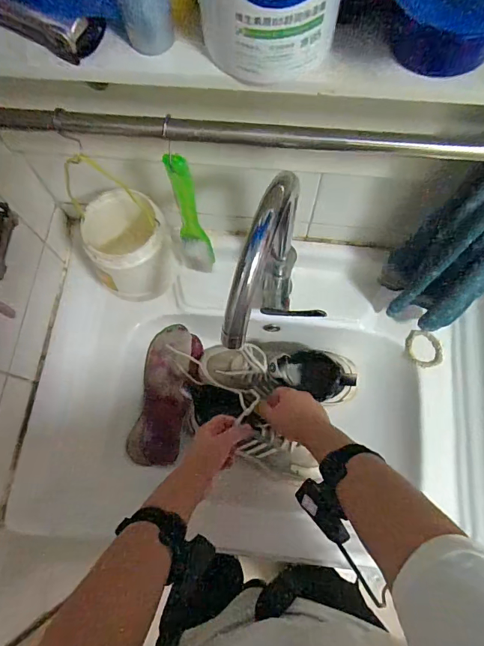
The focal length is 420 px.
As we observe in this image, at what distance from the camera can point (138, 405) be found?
0.696 metres

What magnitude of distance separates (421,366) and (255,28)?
0.558m

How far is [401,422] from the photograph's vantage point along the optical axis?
2.184 ft

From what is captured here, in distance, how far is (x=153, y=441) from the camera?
2.266ft

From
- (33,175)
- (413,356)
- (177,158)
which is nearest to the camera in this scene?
(177,158)

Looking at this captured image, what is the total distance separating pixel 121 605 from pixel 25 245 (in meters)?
0.453

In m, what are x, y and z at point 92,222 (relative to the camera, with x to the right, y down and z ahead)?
(-0.196, -0.131, 0.553)

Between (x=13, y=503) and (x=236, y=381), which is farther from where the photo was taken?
(x=236, y=381)

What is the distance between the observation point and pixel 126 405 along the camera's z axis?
0.688m

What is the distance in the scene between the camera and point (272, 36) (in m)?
0.252

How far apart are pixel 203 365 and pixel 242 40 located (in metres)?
0.557

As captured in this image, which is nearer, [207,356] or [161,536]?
[161,536]

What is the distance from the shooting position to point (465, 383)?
63.9 cm

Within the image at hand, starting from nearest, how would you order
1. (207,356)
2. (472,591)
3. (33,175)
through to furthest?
(472,591)
(33,175)
(207,356)

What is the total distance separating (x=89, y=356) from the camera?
67.4 cm

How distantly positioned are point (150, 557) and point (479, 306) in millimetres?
578

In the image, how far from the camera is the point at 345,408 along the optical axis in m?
0.735

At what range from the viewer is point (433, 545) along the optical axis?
1.066ft

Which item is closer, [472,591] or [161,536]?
[472,591]

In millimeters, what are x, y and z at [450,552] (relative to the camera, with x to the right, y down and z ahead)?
(155, 171, 313)

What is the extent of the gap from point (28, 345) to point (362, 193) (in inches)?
19.85

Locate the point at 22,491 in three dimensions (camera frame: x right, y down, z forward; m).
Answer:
(-0.309, 0.236, 0.592)

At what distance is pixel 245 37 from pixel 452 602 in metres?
0.395
